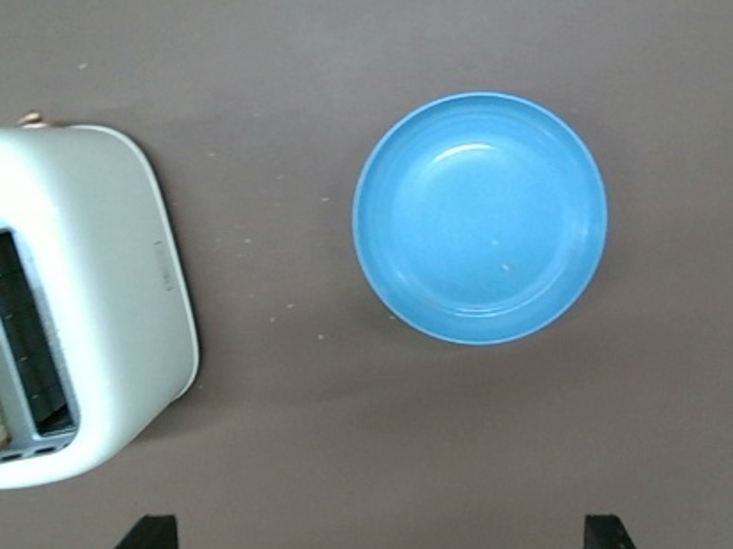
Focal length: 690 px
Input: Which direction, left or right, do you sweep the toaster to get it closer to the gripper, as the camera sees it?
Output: Right
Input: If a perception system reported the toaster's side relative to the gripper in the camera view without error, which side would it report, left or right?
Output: Left
